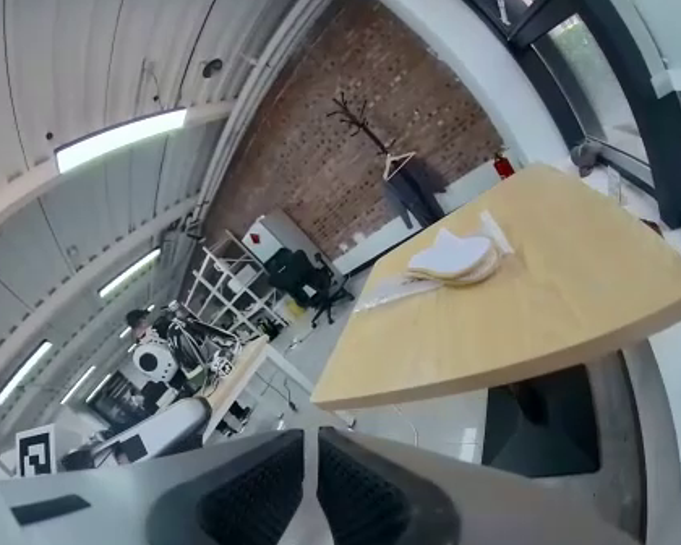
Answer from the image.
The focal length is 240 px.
In this photo, of the point at (107, 352) and the point at (364, 360), the one closer to the camera is the point at (364, 360).
Of the point at (313, 440) and the point at (195, 300), the one farther from the camera is the point at (195, 300).
Measured from the camera, the point at (154, 274) sits behind the point at (133, 145) by 2.7 metres.
From the look of it, the point at (300, 321) is 3.7 metres from the camera.
